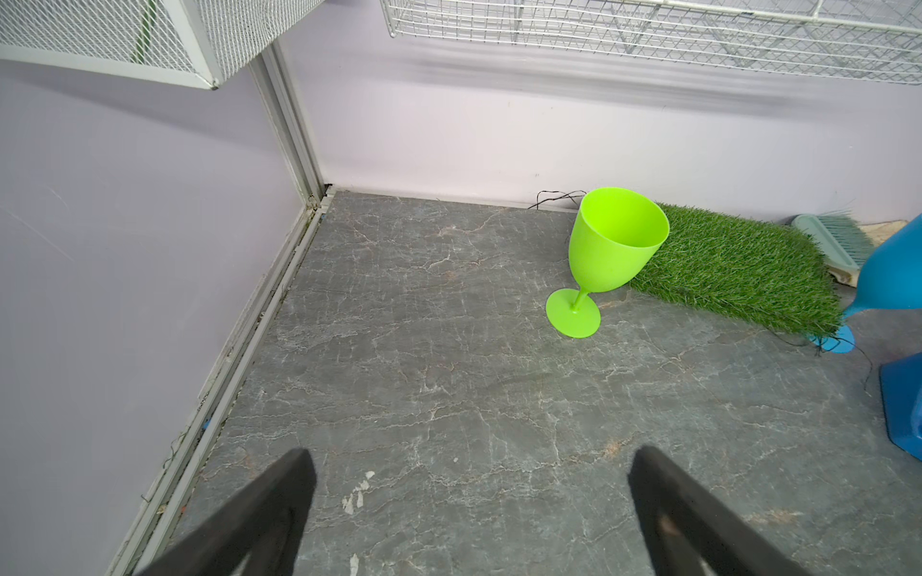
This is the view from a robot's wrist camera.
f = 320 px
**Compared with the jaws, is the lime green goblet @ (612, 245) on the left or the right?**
right

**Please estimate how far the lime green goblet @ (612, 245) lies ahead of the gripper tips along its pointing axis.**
0.217 m

